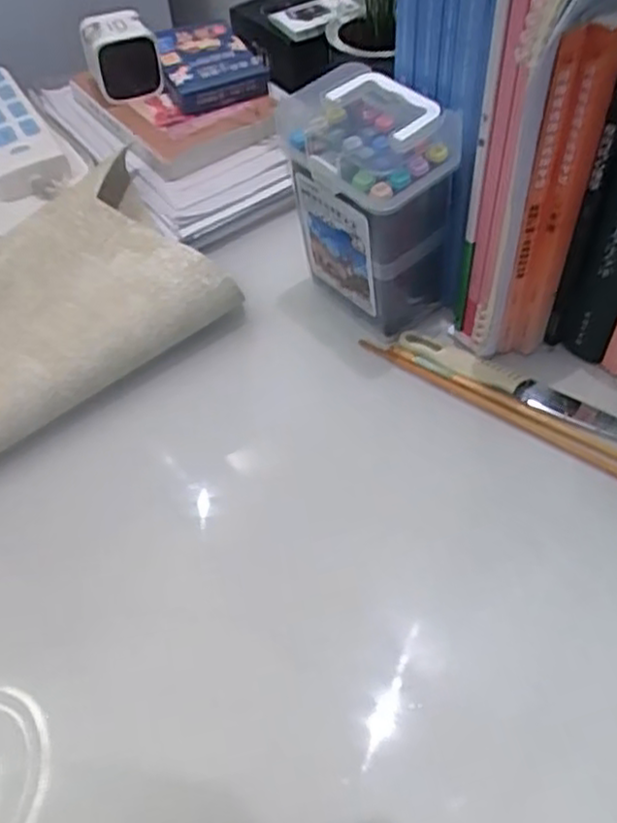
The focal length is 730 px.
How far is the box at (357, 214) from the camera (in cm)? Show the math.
Opposite edges: (384, 74), (384, 334)
True size ≈ 20.1 cm
Size in pixels = 334 - 74 = 260 px
Distance from the camera = focal length × true size / size in pixels = 730 × 20.1 / 260 = 56.4 cm
